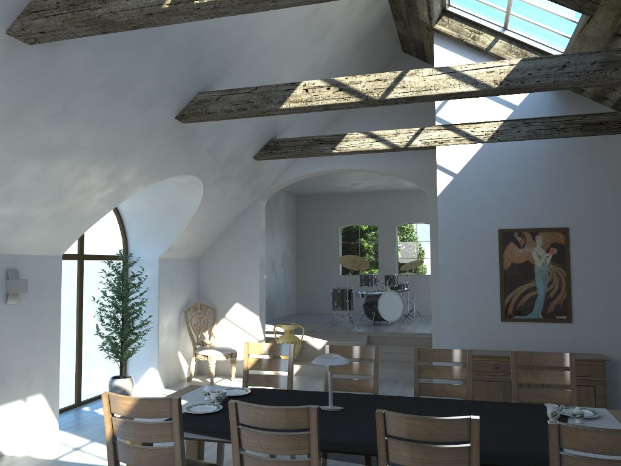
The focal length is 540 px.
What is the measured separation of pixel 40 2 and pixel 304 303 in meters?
10.8

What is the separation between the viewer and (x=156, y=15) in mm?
3028

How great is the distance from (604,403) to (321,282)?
8.32 m

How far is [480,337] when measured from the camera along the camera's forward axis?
20.1 ft

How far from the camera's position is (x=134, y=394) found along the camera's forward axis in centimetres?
712

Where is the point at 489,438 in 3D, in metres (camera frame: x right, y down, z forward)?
(0.97, 1.11, 2.91)

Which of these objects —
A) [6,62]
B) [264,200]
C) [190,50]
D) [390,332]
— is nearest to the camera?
[6,62]

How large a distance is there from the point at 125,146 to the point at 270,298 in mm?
7089

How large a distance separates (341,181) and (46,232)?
22.9ft

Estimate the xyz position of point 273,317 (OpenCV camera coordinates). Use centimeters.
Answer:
(-82, 185, 1178)

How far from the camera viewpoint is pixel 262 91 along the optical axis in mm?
4908

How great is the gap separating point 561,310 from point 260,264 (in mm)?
4298

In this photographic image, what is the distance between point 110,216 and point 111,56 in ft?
12.0

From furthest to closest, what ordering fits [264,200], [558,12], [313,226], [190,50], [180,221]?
[313,226] > [264,200] > [180,221] > [558,12] > [190,50]

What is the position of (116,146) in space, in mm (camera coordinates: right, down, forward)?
(-1753, -779, 4849)

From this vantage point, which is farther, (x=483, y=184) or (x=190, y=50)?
(x=483, y=184)

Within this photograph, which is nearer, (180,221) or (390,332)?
(180,221)

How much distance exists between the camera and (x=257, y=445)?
8.74 feet

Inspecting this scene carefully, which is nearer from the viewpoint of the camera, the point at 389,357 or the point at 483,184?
the point at 483,184

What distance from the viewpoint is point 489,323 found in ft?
20.1

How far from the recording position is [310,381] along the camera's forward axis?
7815mm

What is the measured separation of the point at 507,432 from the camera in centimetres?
300

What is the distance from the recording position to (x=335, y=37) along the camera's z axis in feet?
20.1
